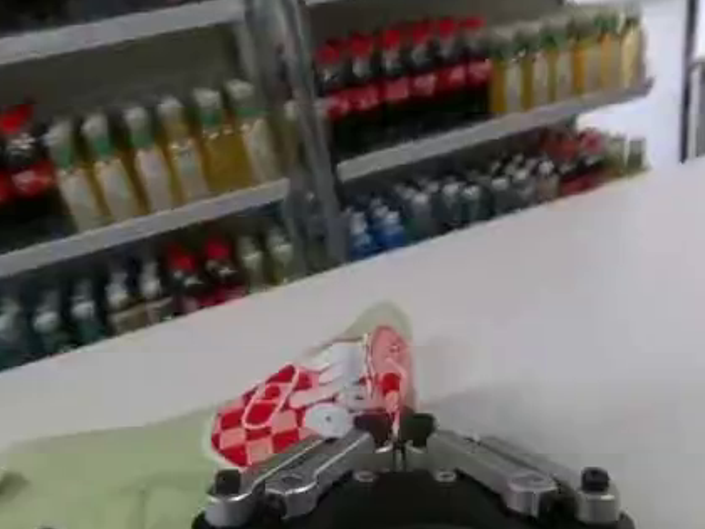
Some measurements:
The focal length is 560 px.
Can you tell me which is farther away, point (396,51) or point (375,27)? point (375,27)
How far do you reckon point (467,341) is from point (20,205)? about 1001 mm
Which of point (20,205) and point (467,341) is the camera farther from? point (20,205)
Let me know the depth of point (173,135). about 1113 mm
